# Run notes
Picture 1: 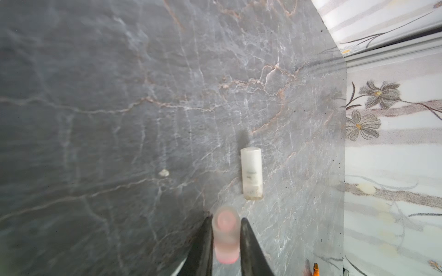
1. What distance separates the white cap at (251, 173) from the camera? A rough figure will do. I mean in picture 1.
4 inches, roughly.
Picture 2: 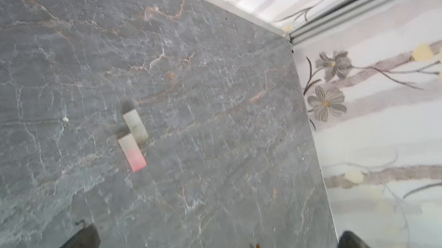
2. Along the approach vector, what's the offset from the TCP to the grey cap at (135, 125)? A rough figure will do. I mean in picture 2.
Something like 6 inches.
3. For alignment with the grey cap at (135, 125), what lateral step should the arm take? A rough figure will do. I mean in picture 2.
Maybe 3 inches left.
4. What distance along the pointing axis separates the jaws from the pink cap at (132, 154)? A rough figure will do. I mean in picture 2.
5 inches from the fingertips.
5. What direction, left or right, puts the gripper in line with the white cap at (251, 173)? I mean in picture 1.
Right, as far as I can tell.
